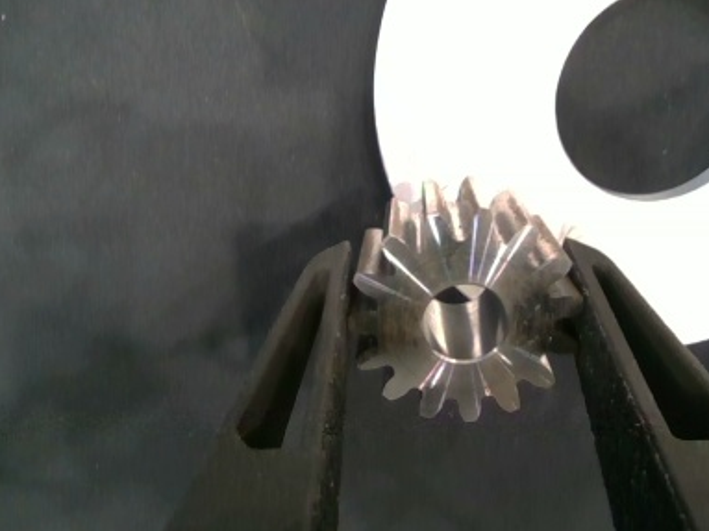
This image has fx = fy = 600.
viewer distance to the point at <136, 439>: 20.3 cm.
Euclidean the point at <289, 104>–the point at <221, 32>: 2.3 cm.
closer to viewer the point at <343, 23> vs the point at <532, 374>: The point at <532, 374>.
the point at <221, 32> observed depth: 15.4 cm.
depth to the point at <308, 222>: 16.8 cm.
camera-to-point at <289, 104> distance: 15.8 cm.
